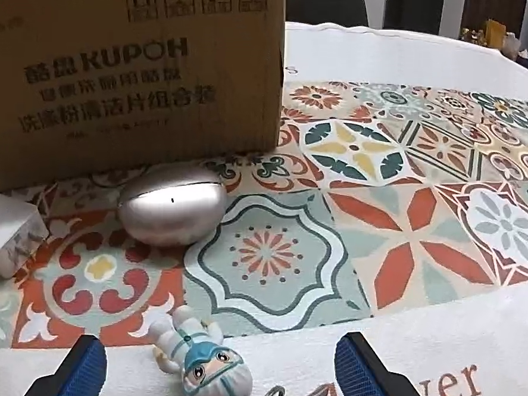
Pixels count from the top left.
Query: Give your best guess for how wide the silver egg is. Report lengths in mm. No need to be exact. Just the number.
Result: 59
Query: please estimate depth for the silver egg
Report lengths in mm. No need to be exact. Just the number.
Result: 188
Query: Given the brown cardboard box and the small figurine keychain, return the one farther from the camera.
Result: brown cardboard box
